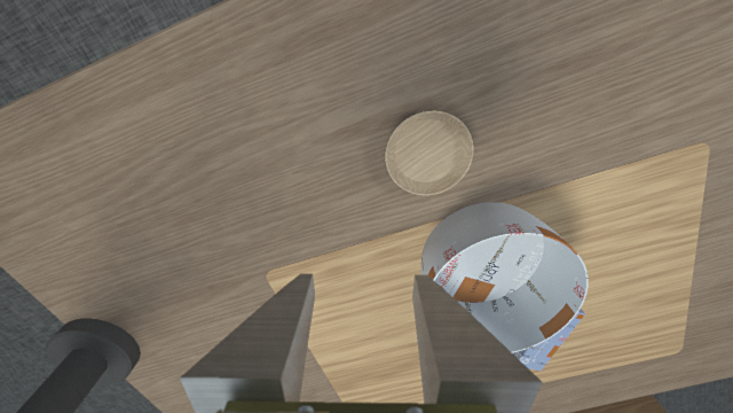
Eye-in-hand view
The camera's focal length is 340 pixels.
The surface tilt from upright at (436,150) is 90°.
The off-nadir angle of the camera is 28°.
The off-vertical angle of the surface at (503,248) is 90°.
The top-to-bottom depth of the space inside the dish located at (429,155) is 0.009 m.
